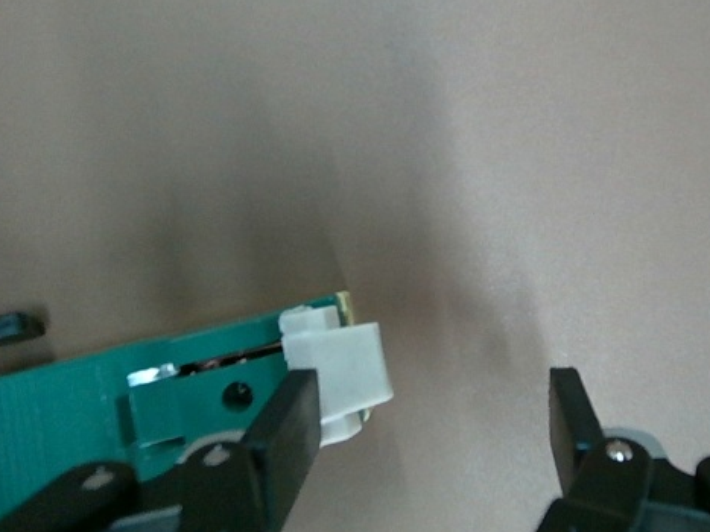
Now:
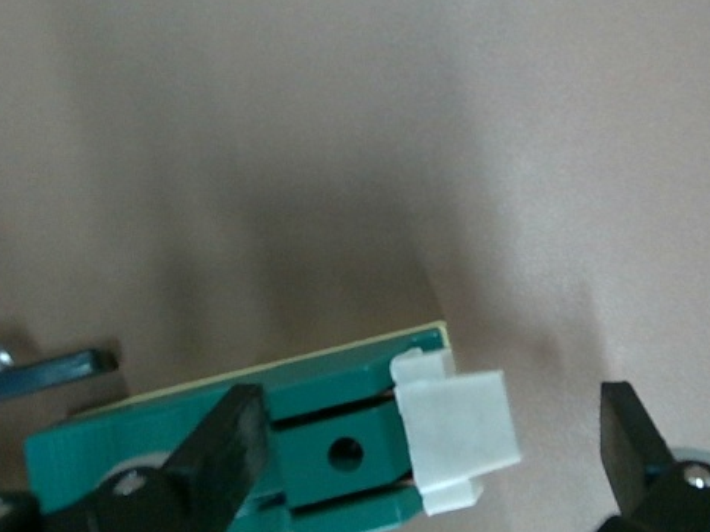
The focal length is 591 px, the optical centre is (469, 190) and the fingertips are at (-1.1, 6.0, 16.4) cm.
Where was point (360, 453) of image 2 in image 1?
[250, 397]
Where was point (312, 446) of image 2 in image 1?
[208, 389]
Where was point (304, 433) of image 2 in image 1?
[202, 378]
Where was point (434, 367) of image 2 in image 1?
[317, 320]
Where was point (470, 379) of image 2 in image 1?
[348, 329]
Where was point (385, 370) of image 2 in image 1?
[275, 323]
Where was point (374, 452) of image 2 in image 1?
[262, 394]
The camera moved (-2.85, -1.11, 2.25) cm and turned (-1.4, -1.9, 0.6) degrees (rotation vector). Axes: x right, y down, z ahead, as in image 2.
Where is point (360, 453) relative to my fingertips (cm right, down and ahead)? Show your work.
Match in image 1: (250, 397)
Lens distortion: small
Without the rotation = (250, 397) rotated by (1.4, 1.9, -0.6) degrees = (276, 381)
Shift in x = 276 - 360 = -84 px
Pixels from centre = 276 - 469 = -193 px
Depth = (focal length * move right - pixels from centre * move ahead) / shift = (591 * (-2.85) - (-193) * 2.25) / (-84) = (-1684.35 - (-434.25)) / (-84) = -1250.1 / (-84) = 14.9 cm
Right of the camera = (x - centre x) * depth / focal length = (360 - 469) * 14.9 / 591 = -2.7 cm
Down from the camera = (y - centre y) * depth / focal length = (453 - 190) * 14.9 / 591 = 6.6 cm
From the fingertips = (right, down, depth) - fingertips = (-2.7, 6.6, 14.9) - (-1.1, 6.0, 16.4) = (-1.6, 0.6, -1.5) cm
Between the fingers? yes
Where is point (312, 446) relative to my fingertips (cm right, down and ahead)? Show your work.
Match in image 1: (208, 389)
Lens distortion: small
Without the rotation = (208, 389) rotated by (1.4, 1.9, -0.6) degrees = (235, 373)
Shift in x = 235 - 312 = -77 px
Pixels from centre = 235 - 469 = -234 px
Depth = (focal length * move right - pixels from centre * move ahead) / shift = (591 * (-2.85) - (-234) * 2.25) / (-77) = (-1684.35 - (-526.5)) / (-77) = -1157.85 / (-77) = 15.0 cm
Right of the camera = (x - centre x) * depth / focal length = (312 - 469) * 15.0 / 591 = -4.0 cm
Down from the camera = (y - centre y) * depth / focal length = (446 - 190) * 15.0 / 591 = 6.5 cm
From the fingertips = (right, down, depth) - fingertips = (-4.0, 6.5, 15.0) - (-1.1, 6.0, 16.4) = (-2.9, 0.5, -1.4) cm
Between the fingers? maybe
